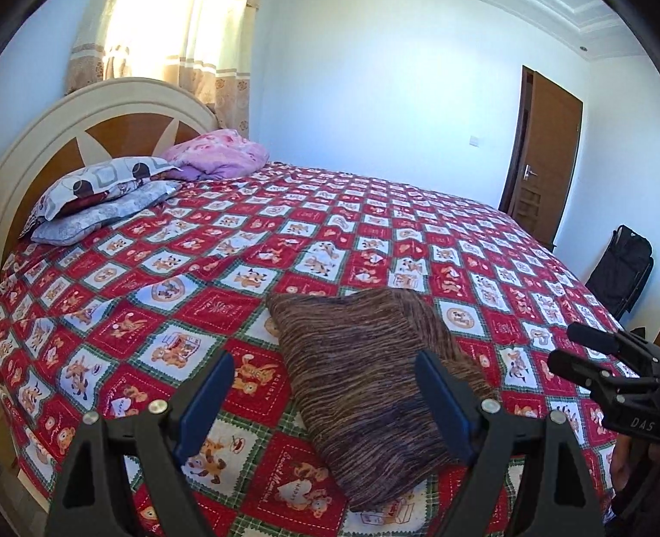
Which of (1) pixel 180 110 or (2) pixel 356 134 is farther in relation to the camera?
(2) pixel 356 134

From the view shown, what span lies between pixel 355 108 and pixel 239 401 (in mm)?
2446

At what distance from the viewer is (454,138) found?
2.029 m

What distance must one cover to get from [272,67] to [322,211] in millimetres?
2174

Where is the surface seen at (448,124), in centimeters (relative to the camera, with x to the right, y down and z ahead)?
(109.0, -132.9, 198.3)

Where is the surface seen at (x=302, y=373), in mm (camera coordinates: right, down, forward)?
(-26, 98, 234)

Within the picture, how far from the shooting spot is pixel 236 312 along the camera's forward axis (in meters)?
0.334

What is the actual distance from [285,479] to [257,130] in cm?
256.3

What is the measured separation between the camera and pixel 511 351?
324 mm

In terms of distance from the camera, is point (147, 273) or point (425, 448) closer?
point (425, 448)

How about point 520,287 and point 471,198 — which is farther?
point 471,198

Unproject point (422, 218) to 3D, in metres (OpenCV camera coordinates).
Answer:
(0.320, -0.172, 0.860)

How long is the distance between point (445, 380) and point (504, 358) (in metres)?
0.326

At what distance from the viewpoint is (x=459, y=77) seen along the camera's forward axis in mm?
1747

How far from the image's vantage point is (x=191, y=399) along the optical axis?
70 millimetres

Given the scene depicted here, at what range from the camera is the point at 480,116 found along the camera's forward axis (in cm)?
187.6

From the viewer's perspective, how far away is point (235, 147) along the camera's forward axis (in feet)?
3.996

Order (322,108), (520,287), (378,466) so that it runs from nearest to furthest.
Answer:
1. (378,466)
2. (520,287)
3. (322,108)

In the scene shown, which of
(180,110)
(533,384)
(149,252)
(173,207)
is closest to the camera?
(533,384)

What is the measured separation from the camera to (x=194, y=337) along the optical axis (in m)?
0.277

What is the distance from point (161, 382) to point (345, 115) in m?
2.439

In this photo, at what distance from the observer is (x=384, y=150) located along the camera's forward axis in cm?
220.3

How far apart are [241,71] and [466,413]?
220.5cm
